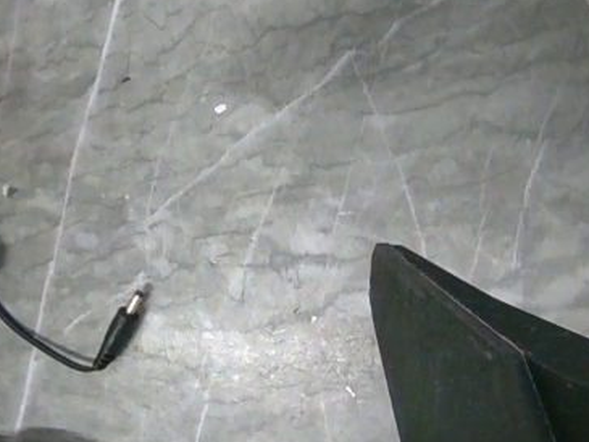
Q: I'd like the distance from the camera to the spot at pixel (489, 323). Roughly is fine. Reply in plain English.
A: The camera sees the spot at pixel (489, 323) at a depth of 10 centimeters.
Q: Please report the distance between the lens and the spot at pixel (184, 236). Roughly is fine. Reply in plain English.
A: The depth of the spot at pixel (184, 236) is 24 centimeters.
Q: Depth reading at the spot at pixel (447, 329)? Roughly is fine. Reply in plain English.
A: The spot at pixel (447, 329) appears at a camera distance of 11 centimeters.
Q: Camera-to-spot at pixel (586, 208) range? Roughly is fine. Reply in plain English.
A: The spot at pixel (586, 208) is at a depth of 20 centimeters.
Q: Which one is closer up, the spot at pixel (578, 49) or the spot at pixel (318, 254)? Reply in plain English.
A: Of the spot at pixel (318, 254) and the spot at pixel (578, 49), the one nearer the lens is the spot at pixel (578, 49).
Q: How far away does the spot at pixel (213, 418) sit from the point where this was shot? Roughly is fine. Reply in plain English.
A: The estimated depth of the spot at pixel (213, 418) from the camera is 25 centimeters.
